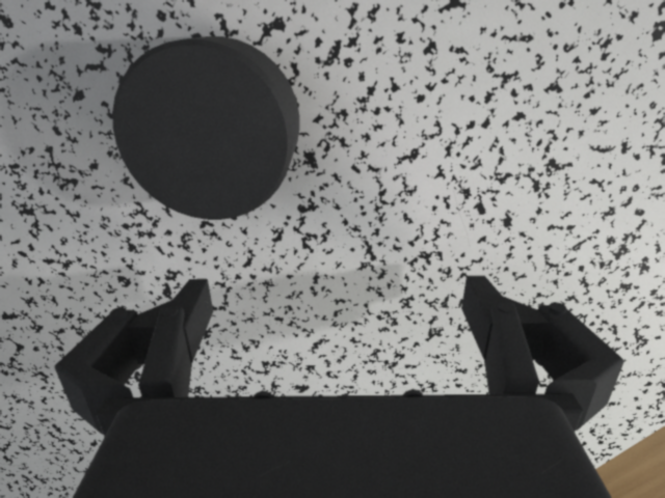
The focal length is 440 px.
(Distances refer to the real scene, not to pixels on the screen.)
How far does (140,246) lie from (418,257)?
0.341 feet

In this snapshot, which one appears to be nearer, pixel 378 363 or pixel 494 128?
pixel 494 128

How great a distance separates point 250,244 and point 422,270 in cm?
6.6

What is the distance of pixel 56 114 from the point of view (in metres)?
0.144

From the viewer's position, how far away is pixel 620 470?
22.3 cm

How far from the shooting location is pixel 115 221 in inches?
6.36

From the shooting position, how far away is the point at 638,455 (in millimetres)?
218

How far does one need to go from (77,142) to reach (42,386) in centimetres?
11.8

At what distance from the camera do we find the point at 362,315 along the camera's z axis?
0.589 feet

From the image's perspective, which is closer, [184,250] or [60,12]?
[60,12]

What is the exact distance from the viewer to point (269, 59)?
0.435ft

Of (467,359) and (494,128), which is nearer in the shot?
(494,128)

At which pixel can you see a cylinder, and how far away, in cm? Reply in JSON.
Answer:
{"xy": [206, 126], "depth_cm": 11.9}

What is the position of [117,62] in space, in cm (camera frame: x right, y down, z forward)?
(-6.6, -5.8, 13.7)

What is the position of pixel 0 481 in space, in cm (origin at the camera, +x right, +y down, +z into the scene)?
(-17.2, 12.1, 23.0)

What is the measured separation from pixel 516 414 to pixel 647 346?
0.130m

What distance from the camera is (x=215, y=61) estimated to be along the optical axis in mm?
112

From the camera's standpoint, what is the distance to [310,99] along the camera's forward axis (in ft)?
0.464
